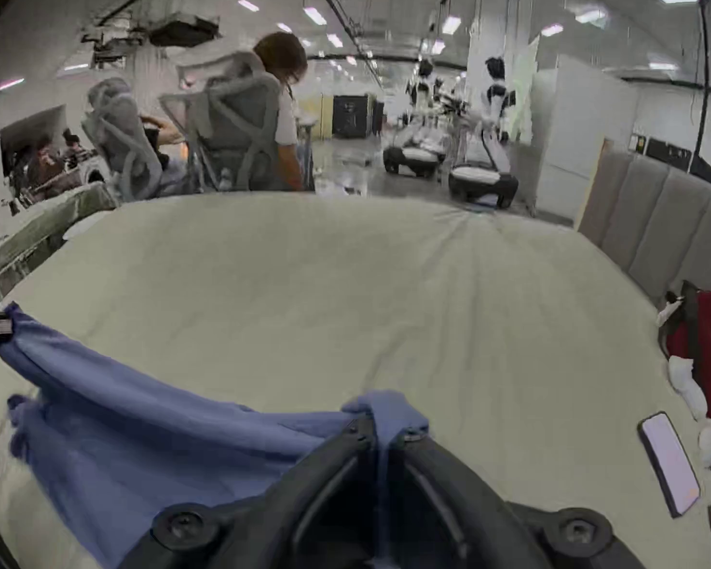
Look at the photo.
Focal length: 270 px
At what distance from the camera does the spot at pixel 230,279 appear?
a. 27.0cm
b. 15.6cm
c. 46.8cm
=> c. 46.8cm
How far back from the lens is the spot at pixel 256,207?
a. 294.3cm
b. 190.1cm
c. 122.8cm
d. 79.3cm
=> d. 79.3cm
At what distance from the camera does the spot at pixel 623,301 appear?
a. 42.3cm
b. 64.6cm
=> a. 42.3cm
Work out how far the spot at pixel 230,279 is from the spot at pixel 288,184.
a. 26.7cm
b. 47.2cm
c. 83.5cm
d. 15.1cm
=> c. 83.5cm
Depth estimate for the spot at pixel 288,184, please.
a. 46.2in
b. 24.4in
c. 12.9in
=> a. 46.2in
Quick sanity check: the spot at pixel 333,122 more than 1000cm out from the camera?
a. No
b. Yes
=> a. No
